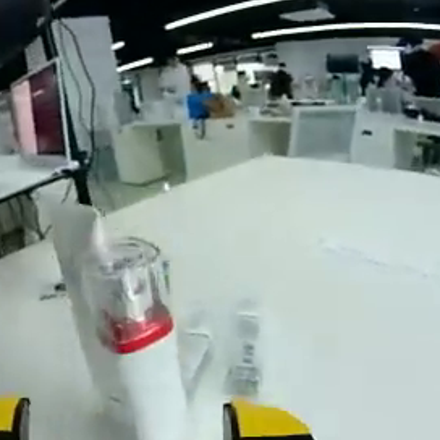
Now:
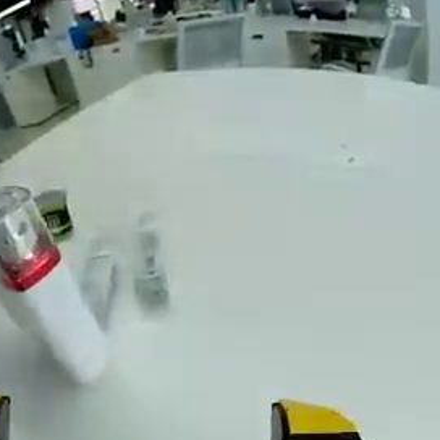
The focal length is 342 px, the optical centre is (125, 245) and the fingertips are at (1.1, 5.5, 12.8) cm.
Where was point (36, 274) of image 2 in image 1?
[142, 340]
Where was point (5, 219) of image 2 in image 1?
[124, 273]
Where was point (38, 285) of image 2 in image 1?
[140, 351]
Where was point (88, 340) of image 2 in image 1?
[169, 416]
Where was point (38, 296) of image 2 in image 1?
[133, 361]
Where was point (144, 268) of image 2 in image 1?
[241, 355]
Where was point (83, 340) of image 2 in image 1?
[164, 414]
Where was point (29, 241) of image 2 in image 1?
[144, 304]
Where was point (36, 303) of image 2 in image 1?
[128, 366]
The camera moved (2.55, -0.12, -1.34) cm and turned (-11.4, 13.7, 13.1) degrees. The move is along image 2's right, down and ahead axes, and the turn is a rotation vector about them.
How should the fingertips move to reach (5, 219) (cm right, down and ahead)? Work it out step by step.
In image 1: (124, 273)
Lens distortion: too large to triangulate
Depth: about 17.8 cm
Right of the camera: about -6.5 cm
Down from the camera: about -1.5 cm
From the fingertips = (right, down, depth) - fingertips = (-6.5, -1.5, 17.8) - (1.1, 5.5, 12.8) = (-7.6, -7.0, 5.0) cm
Between the fingers? no
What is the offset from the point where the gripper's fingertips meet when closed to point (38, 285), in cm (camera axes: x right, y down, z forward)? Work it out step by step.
In image 1: (140, 351)
Lens distortion: too large to triangulate
Depth: about 19.5 cm
Right of the camera = (x - centre x) * depth / focal length = (38 - 125) * 19.5 / 342 = -5.0 cm
Down from the camera = (y - centre y) * depth / focal length = (285 - 245) * 19.5 / 342 = 2.3 cm
From the fingertips = (right, down, depth) - fingertips = (-5.0, 2.3, 19.5) - (1.1, 5.5, 12.8) = (-6.1, -3.2, 6.7) cm
Between the fingers? no
